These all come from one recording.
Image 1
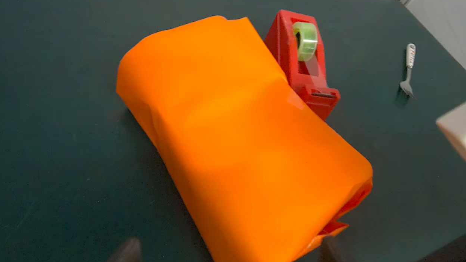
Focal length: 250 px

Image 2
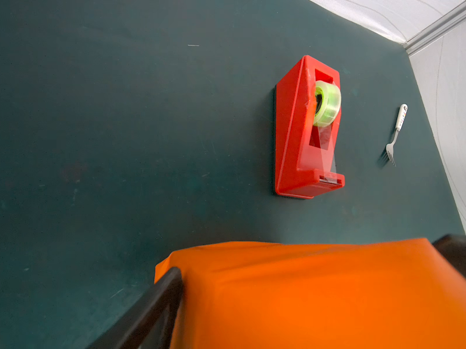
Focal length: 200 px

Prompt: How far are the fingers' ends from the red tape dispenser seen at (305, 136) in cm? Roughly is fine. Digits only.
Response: 16

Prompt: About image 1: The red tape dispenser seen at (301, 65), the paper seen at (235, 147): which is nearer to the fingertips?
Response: paper

